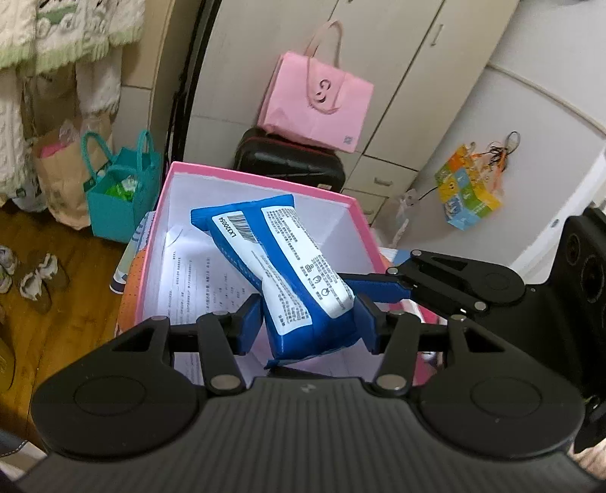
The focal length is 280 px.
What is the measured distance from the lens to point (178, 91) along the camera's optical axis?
97.8 centimetres

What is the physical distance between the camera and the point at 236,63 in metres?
0.76

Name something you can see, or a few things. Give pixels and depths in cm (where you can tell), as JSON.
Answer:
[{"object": "pink paper carrier bag", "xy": [318, 110], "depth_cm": 82.2}, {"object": "wooden floor", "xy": [57, 303]}, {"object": "printed paper sheet", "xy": [197, 281], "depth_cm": 28.8}, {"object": "black hard case", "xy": [288, 159], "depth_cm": 84.3}, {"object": "teal woven bag", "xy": [121, 197]}]

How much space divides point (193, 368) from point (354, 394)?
0.21 metres

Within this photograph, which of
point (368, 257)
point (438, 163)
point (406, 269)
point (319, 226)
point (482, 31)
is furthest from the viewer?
point (438, 163)

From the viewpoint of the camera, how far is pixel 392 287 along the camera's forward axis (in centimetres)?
16.7

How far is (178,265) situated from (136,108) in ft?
3.06

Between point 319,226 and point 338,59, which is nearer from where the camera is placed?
point 319,226

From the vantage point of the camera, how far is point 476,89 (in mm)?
970

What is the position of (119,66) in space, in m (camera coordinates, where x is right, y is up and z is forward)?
(-0.664, 0.596, 0.710)

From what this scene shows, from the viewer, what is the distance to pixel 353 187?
1261 mm

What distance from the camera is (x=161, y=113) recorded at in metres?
0.97

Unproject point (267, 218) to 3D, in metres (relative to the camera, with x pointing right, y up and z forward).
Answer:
(-0.025, 0.011, 0.183)

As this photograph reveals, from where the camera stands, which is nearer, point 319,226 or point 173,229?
point 173,229

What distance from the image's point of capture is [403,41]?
0.79 m

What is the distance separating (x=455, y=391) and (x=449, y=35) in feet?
3.88

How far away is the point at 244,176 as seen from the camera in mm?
273

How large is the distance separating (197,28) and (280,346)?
1.14 meters
